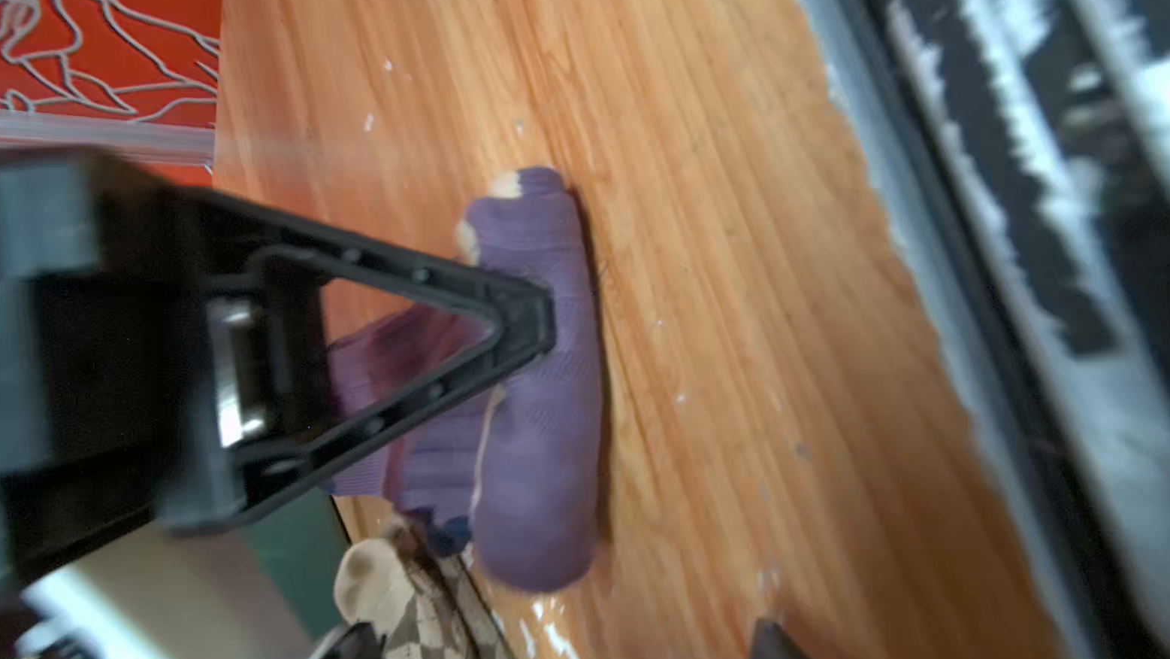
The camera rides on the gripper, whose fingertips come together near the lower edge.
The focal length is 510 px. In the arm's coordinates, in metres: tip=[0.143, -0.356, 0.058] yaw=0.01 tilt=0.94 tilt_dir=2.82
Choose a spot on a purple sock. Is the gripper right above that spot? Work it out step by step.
Purple sock: pixel (537, 392)
Where the gripper would land: (701, 561)
Error right in the picture ≈ -0.036 m
Error up in the picture ≈ 0.035 m
Picture right, in the arm's axes = (cos(yaw), sin(yaw)) = (cos(0.01), sin(0.01)) = (1.000, 0.010)
Picture up, in the arm's axes = (-sin(yaw), cos(yaw)) = (-0.010, 1.000)
Move = error right × picture right + error up × picture up = -0.036 × (1.000, 0.010) + 0.035 × (-0.010, 1.000) = (-0.036, 0.035) m
New position = tip + move = (0.143, -0.356) + (-0.036, 0.035) = (0.107, -0.321) m
Length of the move = √((-0.036)² + 0.035²) = 0.050 m
Lined up (within 0.02 m)? 0.050 ≥ 0.02, so no
